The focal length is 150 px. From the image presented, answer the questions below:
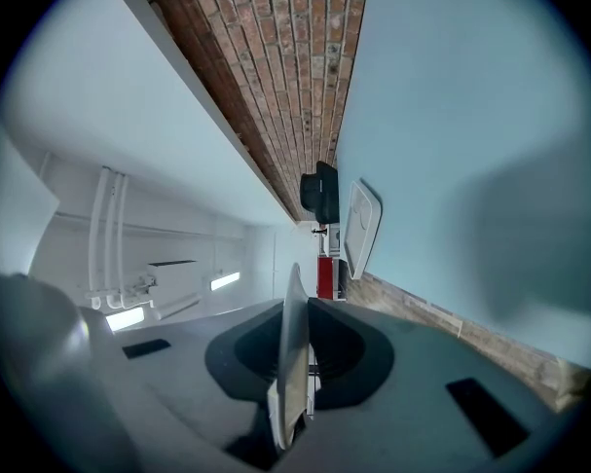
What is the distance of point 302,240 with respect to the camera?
4640 millimetres

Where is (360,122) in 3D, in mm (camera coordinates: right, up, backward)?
(242, 429, -432)

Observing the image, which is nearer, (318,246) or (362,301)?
(362,301)

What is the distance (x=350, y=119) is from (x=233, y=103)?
2.086ft

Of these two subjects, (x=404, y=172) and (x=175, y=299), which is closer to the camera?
(x=404, y=172)

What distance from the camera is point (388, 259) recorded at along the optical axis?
0.309 metres

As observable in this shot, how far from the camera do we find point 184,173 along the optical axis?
1137 millimetres

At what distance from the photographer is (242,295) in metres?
4.778

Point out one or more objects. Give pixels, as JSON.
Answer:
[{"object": "table", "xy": [457, 131]}, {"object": "tray", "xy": [364, 227]}]

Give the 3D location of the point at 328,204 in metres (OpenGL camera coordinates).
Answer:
(0.249, 0.239, -1.071)

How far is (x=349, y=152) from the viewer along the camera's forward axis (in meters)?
0.644

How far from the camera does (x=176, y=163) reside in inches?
36.88

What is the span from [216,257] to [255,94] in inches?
136.71

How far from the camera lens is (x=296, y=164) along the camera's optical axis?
1290 millimetres

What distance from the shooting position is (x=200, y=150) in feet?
2.694

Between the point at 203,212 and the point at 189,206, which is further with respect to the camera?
the point at 203,212

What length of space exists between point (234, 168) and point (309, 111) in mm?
761

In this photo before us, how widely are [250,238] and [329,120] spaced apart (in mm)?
4532
